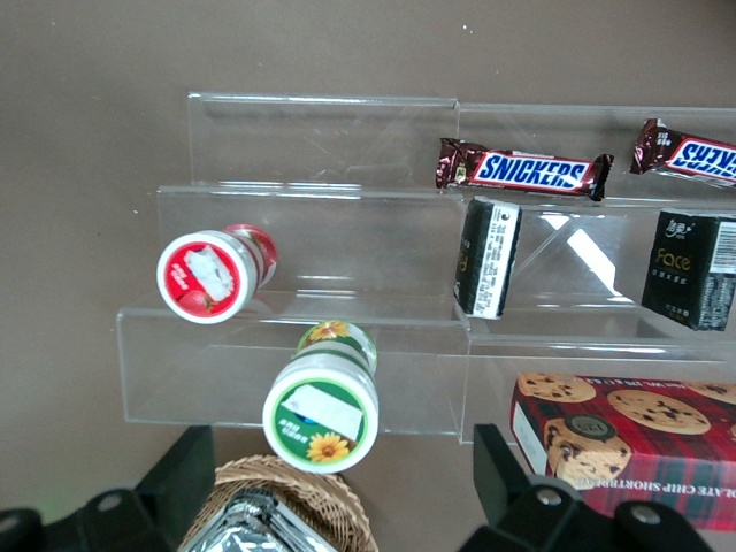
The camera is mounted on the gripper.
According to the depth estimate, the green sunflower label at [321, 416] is 205 mm from the camera.
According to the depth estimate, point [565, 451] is 208 mm from the camera.
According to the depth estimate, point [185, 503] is 118 mm from the camera.
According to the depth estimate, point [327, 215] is 418 mm from the camera.
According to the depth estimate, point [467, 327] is 288 mm from the camera.
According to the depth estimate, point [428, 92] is 396 mm from the camera.
